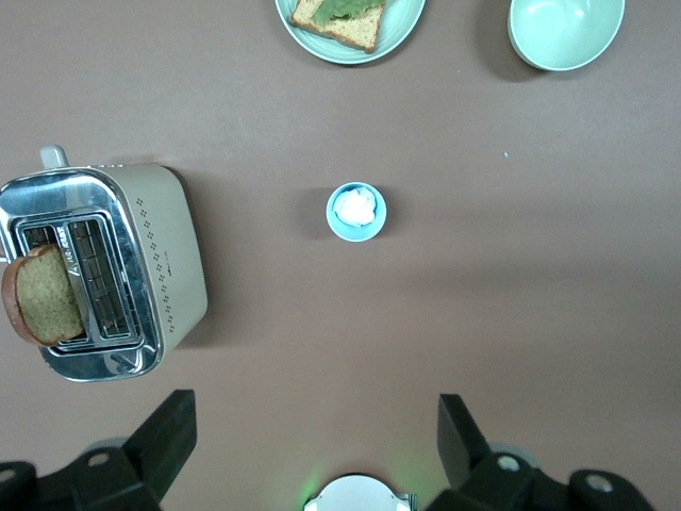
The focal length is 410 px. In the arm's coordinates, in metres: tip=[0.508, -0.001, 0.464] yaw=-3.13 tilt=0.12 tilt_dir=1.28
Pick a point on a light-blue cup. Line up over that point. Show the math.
Light-blue cup: pixel (348, 233)
Where the gripper would land: (348, 239)
Offset right in the picture ≈ 0.001 m
Offset up in the picture ≈ 0.015 m
Picture right, in the arm's axes = (cos(yaw), sin(yaw)) = (cos(-3.13), sin(-3.13)) = (-1.000, -0.012)
Picture up, in the arm's axes = (-sin(yaw), cos(yaw)) = (0.012, -1.000)
Move = offset right × picture right + offset up × picture up = 0.001 × (-1.000, -0.012) + 0.015 × (0.012, -1.000) = (-0.001, -0.015) m
New position = tip + move = (0.508, -0.001) + (-0.001, -0.015) = (0.507, -0.016) m
Length of the move = √((-0.001)² + (-0.015)²) = 0.015 m
Lined up already (within 0.02 m)? 0.015 < 0.02, so yes
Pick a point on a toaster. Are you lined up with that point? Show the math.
Toaster: pixel (119, 224)
Where the gripper would land: (348, 239)
Offset right in the picture ≈ -0.242 m
Offset up in the picture ≈ 0.047 m
Picture right, in the arm's axes = (cos(yaw), sin(yaw)) = (cos(-3.13), sin(-3.13)) = (-1.000, -0.012)
Picture up, in the arm's axes = (-sin(yaw), cos(yaw)) = (0.012, -1.000)
Move = offset right × picture right + offset up × picture up = -0.242 × (-1.000, -0.012) + 0.047 × (0.012, -1.000) = (0.243, -0.044) m
New position = tip + move = (0.508, -0.001) + (0.243, -0.044) = (0.751, -0.045) m
Length of the move = √(0.243² + (-0.044)²) = 0.247 m
Lined up (within 0.02 m)? 0.247 ≥ 0.02, so no
